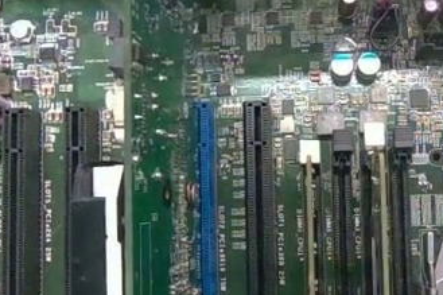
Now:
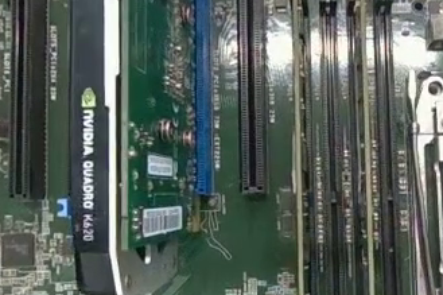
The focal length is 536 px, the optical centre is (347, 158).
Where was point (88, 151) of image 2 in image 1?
out of view
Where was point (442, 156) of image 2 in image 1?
out of view
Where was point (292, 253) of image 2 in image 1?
out of view
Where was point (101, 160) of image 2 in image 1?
out of view
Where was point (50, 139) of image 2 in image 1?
out of view
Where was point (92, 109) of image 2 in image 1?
out of view
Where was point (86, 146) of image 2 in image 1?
out of view
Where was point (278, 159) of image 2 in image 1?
out of view
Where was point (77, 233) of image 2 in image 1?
out of view
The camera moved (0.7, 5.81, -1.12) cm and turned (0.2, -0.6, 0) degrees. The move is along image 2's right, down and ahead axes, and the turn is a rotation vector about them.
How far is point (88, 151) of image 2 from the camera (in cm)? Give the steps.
Same point in image 1: out of view, so can't triangulate
Depth by eye ~ 12.6 cm
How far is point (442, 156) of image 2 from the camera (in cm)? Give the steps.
Same point in image 1: out of view, so can't triangulate
Depth by eye ~ 19.2 cm
